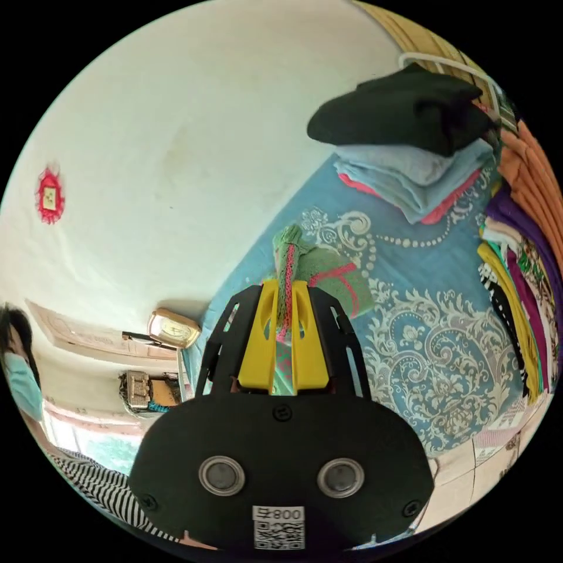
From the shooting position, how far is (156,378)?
2001 millimetres

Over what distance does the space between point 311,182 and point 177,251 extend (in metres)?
0.687

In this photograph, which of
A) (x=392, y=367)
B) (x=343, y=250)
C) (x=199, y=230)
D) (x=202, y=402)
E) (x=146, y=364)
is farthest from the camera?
(x=146, y=364)

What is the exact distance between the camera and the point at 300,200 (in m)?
0.623

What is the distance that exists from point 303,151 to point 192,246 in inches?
25.20

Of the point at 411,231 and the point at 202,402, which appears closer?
the point at 202,402

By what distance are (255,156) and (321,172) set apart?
10.62 inches

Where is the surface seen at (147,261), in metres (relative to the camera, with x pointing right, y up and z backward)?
(-0.693, 0.121, -0.662)

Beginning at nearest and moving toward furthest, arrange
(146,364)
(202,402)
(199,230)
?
(202,402), (199,230), (146,364)

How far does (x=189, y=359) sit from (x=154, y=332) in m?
0.368

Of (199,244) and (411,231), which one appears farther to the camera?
(199,244)

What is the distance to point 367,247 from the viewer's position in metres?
0.405

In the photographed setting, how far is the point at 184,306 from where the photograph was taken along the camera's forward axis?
1.001 meters

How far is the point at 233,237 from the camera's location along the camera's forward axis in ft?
2.456

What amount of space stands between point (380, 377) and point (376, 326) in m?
0.125

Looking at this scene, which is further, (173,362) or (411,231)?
(173,362)

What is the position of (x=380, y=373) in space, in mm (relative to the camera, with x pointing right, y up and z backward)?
(226, -205, -316)

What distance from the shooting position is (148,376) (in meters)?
1.798

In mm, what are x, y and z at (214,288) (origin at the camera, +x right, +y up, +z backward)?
(-430, -19, -972)

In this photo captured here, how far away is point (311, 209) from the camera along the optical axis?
0.574 metres

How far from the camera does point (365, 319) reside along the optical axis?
37.4cm

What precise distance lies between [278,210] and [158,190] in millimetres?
521

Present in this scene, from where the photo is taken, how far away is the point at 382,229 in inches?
14.98
